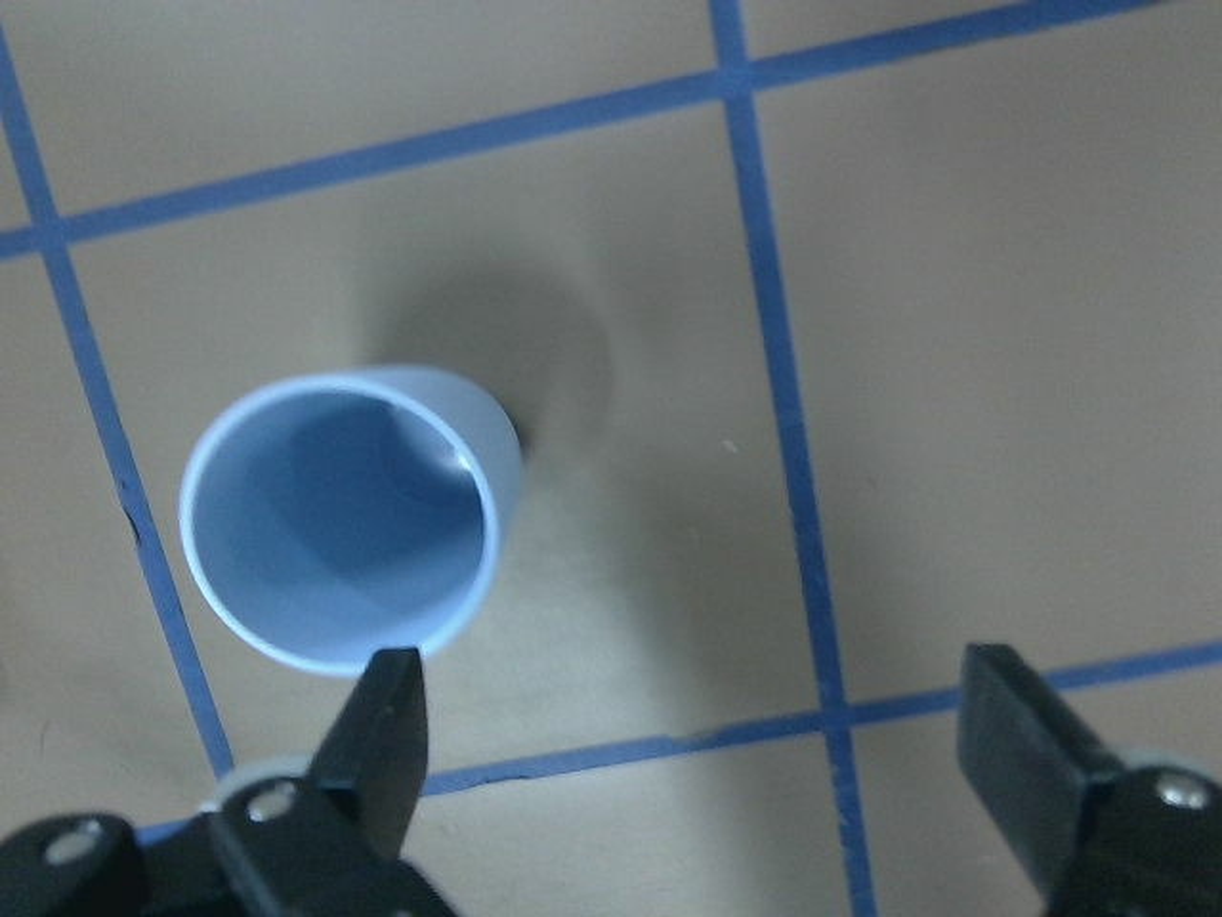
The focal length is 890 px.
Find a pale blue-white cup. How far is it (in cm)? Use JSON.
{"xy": [346, 501], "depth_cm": 29.8}
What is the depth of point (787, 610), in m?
0.331
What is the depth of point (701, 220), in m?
0.302
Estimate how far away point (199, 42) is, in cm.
29.6
